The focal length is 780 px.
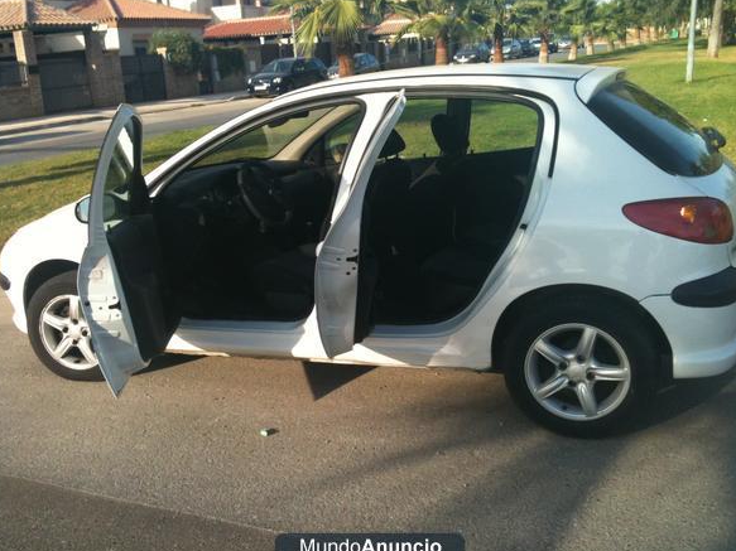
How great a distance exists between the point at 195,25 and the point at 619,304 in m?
44.9

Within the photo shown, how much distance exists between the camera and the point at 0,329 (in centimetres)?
553

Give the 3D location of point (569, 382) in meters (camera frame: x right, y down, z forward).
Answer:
(0.90, 0.48, 3.50)

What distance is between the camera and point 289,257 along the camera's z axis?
4.40 m

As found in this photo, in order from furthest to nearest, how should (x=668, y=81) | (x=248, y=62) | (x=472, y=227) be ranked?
(x=248, y=62) > (x=668, y=81) > (x=472, y=227)

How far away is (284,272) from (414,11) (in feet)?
88.2

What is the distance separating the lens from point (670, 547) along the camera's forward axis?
2800 millimetres

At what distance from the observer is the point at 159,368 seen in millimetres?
4662

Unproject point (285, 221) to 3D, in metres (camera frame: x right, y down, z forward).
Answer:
(-0.47, -0.31, 4.46)

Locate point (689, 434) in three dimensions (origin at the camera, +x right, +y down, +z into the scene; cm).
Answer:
(147, 73, 357)

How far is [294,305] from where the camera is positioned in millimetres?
4149

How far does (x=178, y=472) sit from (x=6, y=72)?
29.9m

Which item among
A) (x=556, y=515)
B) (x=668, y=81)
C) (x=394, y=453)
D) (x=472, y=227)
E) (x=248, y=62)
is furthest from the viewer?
(x=248, y=62)

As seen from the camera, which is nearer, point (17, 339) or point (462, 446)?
point (462, 446)

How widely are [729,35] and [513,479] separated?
180 ft

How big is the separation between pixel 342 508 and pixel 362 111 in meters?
1.85

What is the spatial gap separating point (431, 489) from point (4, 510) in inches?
70.4

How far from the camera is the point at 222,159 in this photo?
15.3 ft

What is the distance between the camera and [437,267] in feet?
14.2

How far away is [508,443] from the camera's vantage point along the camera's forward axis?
3592mm

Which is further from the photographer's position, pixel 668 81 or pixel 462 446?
pixel 668 81

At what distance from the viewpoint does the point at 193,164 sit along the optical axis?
422 cm

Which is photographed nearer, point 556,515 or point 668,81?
point 556,515
